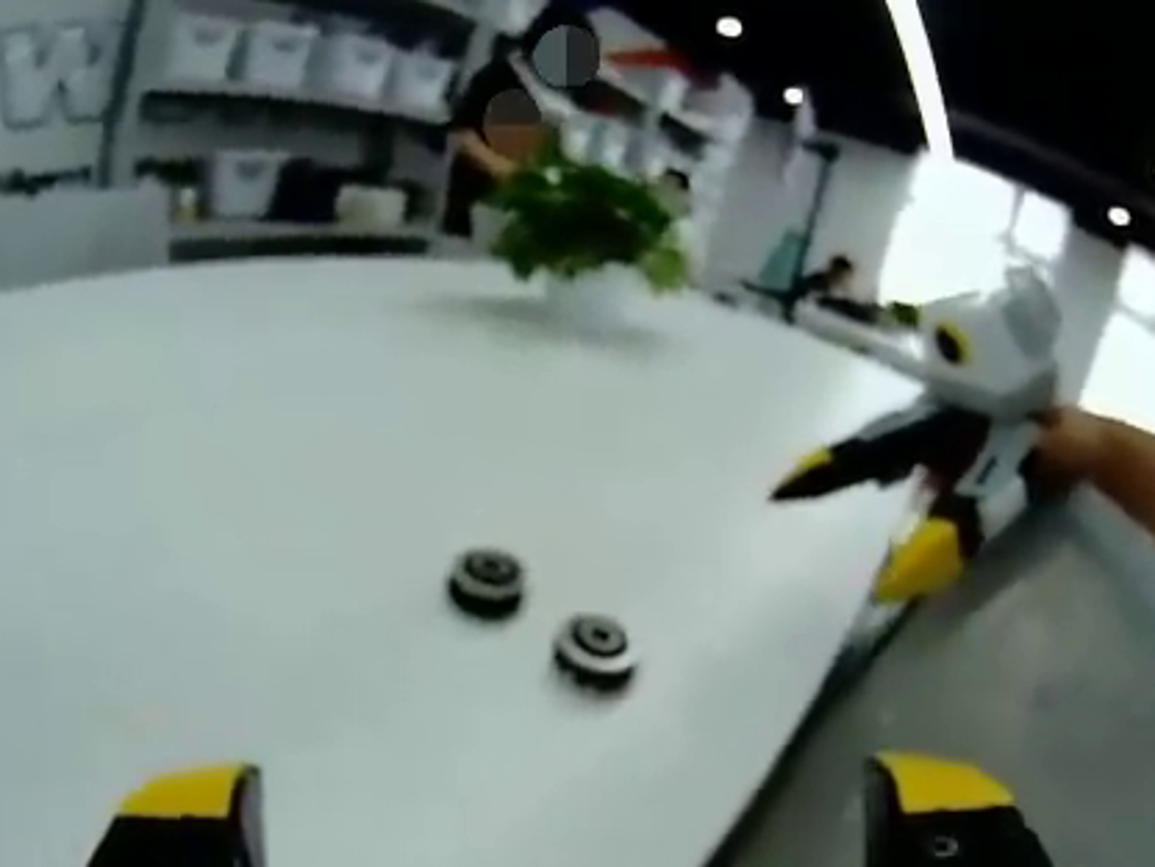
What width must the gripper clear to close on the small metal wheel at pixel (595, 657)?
4 centimeters
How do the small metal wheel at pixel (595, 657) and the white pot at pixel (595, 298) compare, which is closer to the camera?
The small metal wheel
